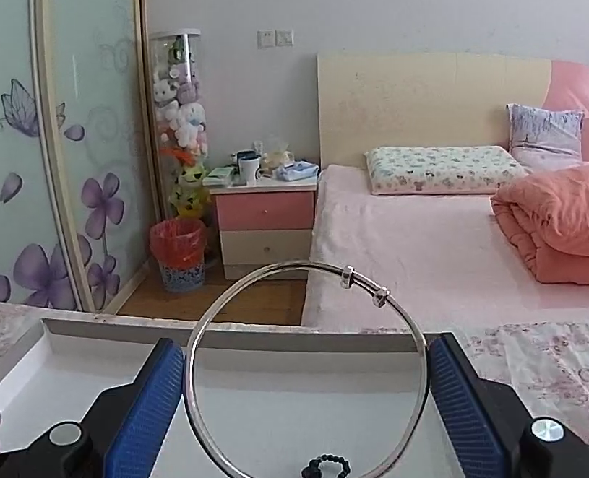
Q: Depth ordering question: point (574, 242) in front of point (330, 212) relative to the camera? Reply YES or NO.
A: YES
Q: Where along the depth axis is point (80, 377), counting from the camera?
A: approximately 31.1 centimeters
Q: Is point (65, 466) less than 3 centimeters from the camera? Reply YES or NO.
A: NO
